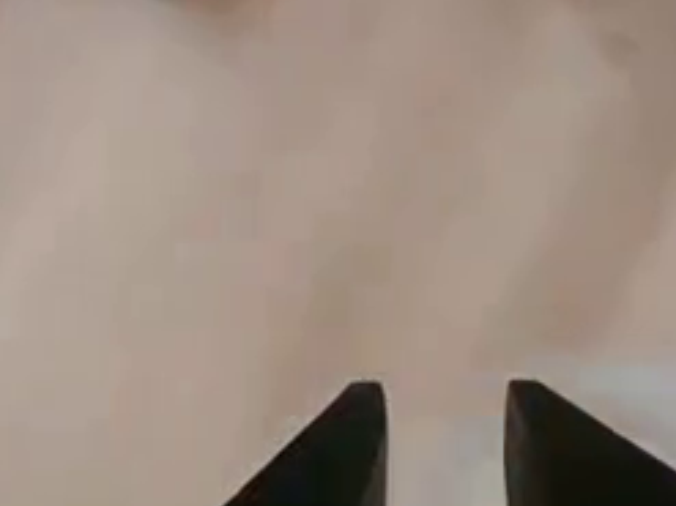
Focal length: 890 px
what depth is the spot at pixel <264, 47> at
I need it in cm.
35.4 cm
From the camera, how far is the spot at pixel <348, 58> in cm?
35.6 cm
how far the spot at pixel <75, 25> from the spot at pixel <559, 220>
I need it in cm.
20.8 cm
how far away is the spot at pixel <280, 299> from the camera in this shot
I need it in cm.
35.3 cm
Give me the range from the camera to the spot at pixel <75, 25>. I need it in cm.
35.0 cm
